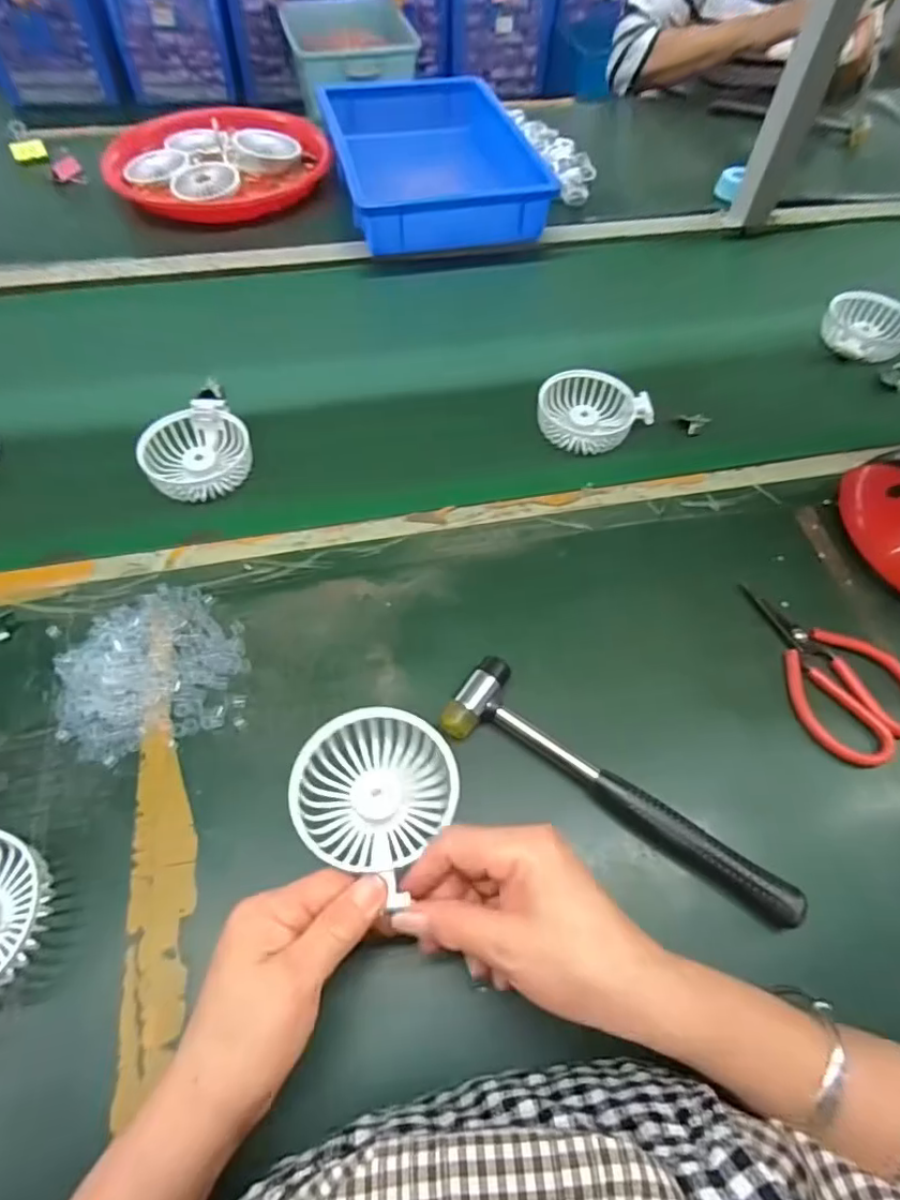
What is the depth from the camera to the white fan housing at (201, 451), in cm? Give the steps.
Edge pixels: (135, 452), (253, 452)
True size across the line of sight ≈ 10.5 cm
Size in pixels = 253 − 135 = 118 px
Focal length ≈ 600 px
Depth = focal length × true size ÷ size in pixels = 600 × 10.5 ÷ 118 = 53.4 cm
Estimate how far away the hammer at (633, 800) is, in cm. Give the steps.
Edge pixels: (452, 697), (807, 902)
True size across the line of sight ≈ 26.8 cm
Size in pixels = √((807 − 452)² + (902 − 697)²) = 410 px
Depth = focal length × true size ÷ size in pixels = 600 × 26.8 ÷ 410 = 39.2 cm
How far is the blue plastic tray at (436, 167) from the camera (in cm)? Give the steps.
Edge pixels: (338, 169), (550, 169)
True size across the line of sight ≈ 28.7 cm
Size in pixels = 550 − 338 = 212 px
Depth = focal length × true size ÷ size in pixels = 600 × 28.7 ÷ 212 = 81.2 cm
